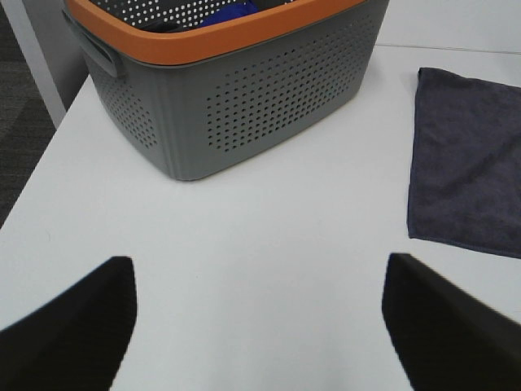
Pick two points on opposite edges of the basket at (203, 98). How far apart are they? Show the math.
Actual size ~ 35.0 cm
Opposite edges: (97, 90), (357, 90)
Size in the image = 357 - 97 = 260 px
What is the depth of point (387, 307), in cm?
11.9
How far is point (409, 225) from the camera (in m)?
0.446
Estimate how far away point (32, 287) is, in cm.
38.1
